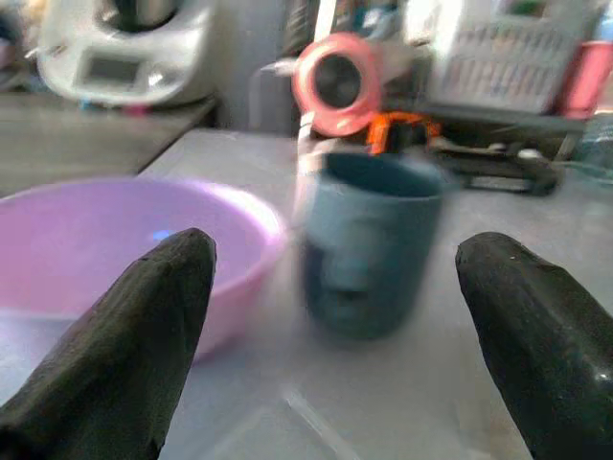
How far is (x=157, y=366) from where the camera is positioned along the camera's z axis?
0.069 meters

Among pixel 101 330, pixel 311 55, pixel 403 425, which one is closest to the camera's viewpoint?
pixel 101 330

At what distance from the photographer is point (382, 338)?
214mm

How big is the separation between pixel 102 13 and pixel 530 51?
0.766 meters

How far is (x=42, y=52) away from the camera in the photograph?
0.720 m

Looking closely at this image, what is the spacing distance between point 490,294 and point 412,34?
0.700 meters

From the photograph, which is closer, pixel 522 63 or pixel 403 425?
pixel 403 425

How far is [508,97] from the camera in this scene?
2.113 feet

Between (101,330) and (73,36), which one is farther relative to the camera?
(73,36)

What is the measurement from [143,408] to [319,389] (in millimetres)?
125

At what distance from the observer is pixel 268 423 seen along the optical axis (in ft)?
0.521

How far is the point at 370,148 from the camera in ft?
2.109

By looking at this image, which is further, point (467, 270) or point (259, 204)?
point (259, 204)

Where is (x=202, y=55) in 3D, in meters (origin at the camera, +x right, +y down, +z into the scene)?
(-0.190, -0.313, 0.712)

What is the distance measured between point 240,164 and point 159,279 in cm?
47.3

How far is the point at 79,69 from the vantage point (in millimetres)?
708

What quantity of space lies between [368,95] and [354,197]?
46.6 cm

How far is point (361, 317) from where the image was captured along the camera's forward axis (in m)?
0.210

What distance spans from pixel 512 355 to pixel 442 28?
671 millimetres

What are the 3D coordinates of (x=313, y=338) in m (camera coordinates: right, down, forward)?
(0.004, 0.061, 0.209)

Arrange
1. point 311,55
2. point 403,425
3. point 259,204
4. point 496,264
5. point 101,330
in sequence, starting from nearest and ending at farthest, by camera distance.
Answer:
point 101,330 → point 496,264 → point 403,425 → point 259,204 → point 311,55

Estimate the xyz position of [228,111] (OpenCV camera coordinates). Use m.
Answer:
(-0.170, -0.248, 0.848)

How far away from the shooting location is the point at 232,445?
5.87 inches
